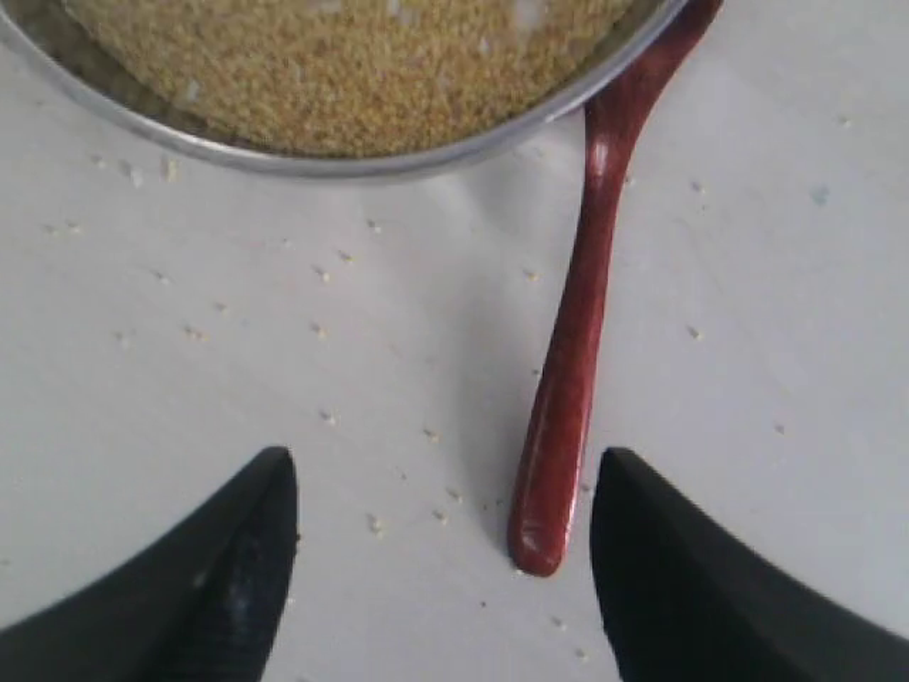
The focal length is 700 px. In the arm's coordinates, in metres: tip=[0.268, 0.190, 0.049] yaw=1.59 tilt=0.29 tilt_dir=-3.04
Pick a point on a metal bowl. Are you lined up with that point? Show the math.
Metal bowl: pixel (39, 29)
Going straight down, the gripper lands at: (451, 423)
Gap right in the picture ~ -0.074 m
Gap up in the picture ~ 0.081 m
Picture right, in the arm's axes = (cos(yaw), sin(yaw)) = (cos(1.59), sin(1.59)) = (-0.019, 1.000)
Picture up, in the arm's axes = (-sin(yaw), cos(yaw)) = (-1.000, -0.019)
Move = gap right * picture right + gap up * picture up = -0.074 * (-0.019, 1.000) + 0.081 * (-1.000, -0.019) = (-0.080, -0.076) m
New position = tip + move = (0.268, 0.190) + (-0.080, -0.076) = (0.188, 0.114) m
Length of the move = sqrt((-0.080)**2 + (-0.076)**2) = 0.110 m
Lined up (within 0.02 m)? 0.110 >= 0.02, so no
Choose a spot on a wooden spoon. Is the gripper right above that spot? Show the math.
Wooden spoon: pixel (617, 112)
Going straight down, the gripper lands at: (451, 423)
Gap right in the picture ~ 0.038 m
Gap up in the picture ~ 0.076 m
Picture right, in the arm's axes = (cos(yaw), sin(yaw)) = (cos(1.59), sin(1.59)) = (-0.019, 1.000)
Picture up, in the arm's axes = (-sin(yaw), cos(yaw)) = (-1.000, -0.019)
Move = gap right * picture right + gap up * picture up = 0.038 * (-0.019, 1.000) + 0.076 * (-1.000, -0.019) = (-0.077, 0.037) m
New position = tip + move = (0.268, 0.190) + (-0.077, 0.037) = (0.191, 0.227) m
Length of the move = sqrt((-0.077)**2 + 0.037**2) = 0.085 m
Lined up (within 0.02 m)? 0.085 >= 0.02, so no
